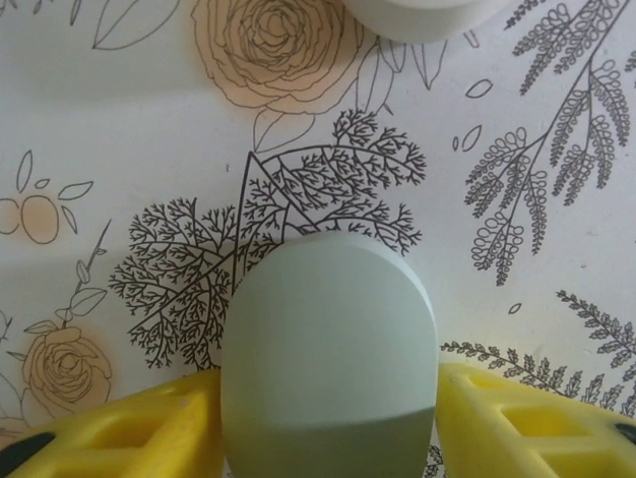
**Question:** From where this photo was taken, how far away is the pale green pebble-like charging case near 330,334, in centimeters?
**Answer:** around 6.9cm

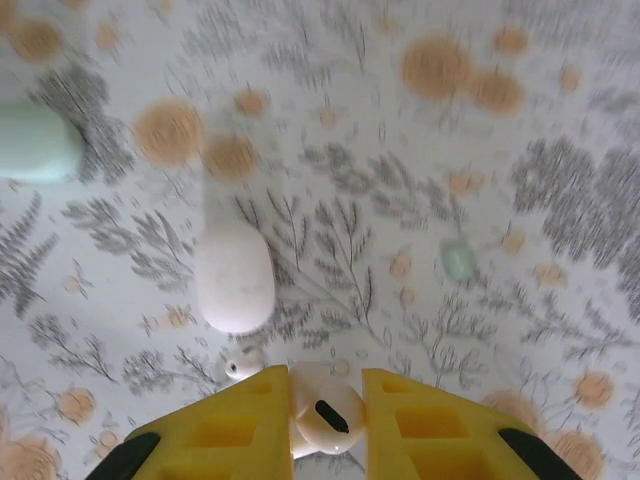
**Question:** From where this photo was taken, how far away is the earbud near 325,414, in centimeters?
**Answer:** around 8.2cm

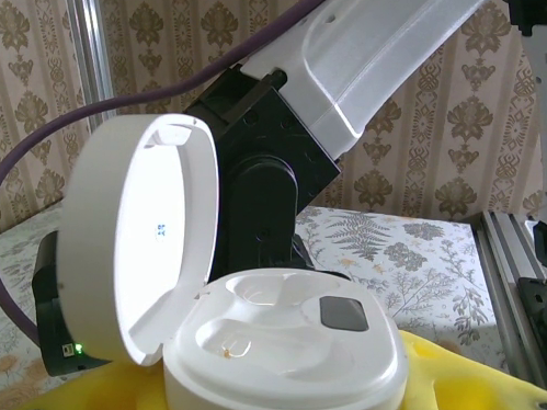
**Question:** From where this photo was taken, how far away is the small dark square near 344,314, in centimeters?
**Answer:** around 7.9cm

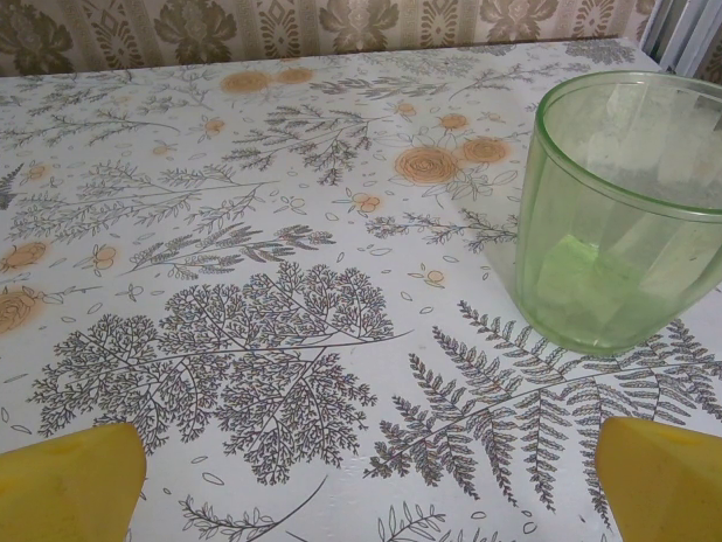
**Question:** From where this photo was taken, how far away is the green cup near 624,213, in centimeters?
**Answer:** around 12.9cm

